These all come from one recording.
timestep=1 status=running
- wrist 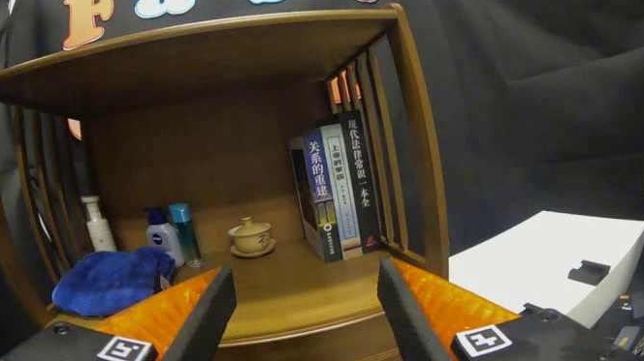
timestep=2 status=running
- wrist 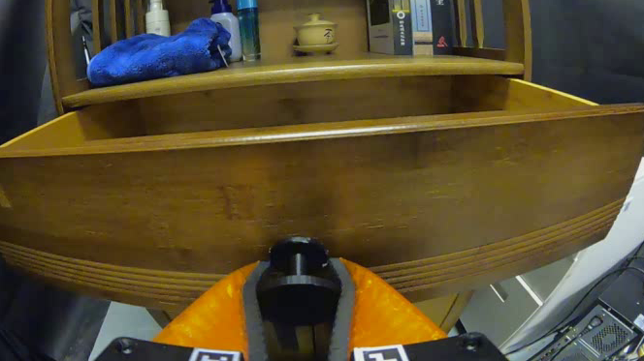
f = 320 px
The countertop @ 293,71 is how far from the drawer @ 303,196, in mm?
The distance is about 202 millimeters.
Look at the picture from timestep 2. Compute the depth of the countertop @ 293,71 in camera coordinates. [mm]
Looks like 290 millimeters.
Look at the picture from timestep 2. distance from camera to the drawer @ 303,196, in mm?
The drawer @ 303,196 sits about 136 millimeters away.
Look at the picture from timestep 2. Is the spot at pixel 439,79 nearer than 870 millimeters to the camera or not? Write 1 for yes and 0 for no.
1
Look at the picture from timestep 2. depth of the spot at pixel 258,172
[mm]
It's about 128 millimeters away.
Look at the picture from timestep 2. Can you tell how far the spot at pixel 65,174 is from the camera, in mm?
Looks like 121 millimeters.
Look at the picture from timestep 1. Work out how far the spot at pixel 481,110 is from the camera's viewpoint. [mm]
Depth: 1182 millimeters.
